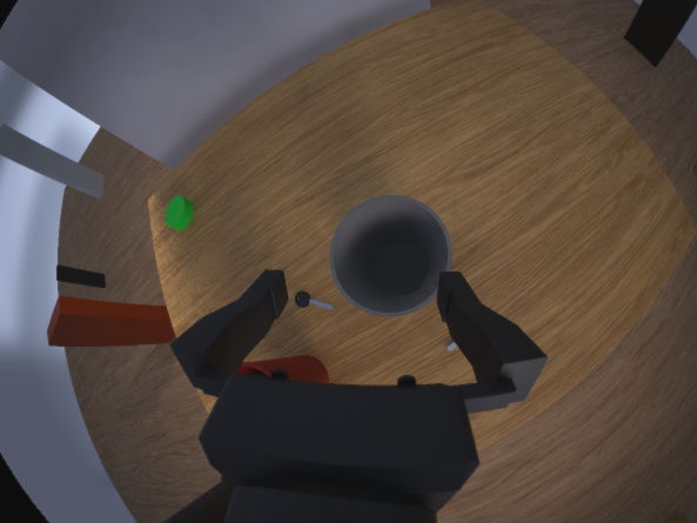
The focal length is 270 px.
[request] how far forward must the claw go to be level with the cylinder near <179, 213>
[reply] The approach depth from the fingertips to the cylinder near <179, 213> is about 20.3 cm.
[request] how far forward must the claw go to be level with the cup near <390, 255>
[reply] The approach depth from the fingertips to the cup near <390, 255> is about 13.7 cm.
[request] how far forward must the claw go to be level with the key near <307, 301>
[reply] The approach depth from the fingertips to the key near <307, 301> is about 12.3 cm.
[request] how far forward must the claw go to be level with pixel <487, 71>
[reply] The approach depth from the fingertips to pixel <487, 71> is about 26.7 cm.
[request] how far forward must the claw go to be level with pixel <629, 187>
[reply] The approach depth from the fingertips to pixel <629, 187> is about 13.8 cm.
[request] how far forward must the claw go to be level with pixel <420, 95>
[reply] The approach depth from the fingertips to pixel <420, 95> is about 25.4 cm.
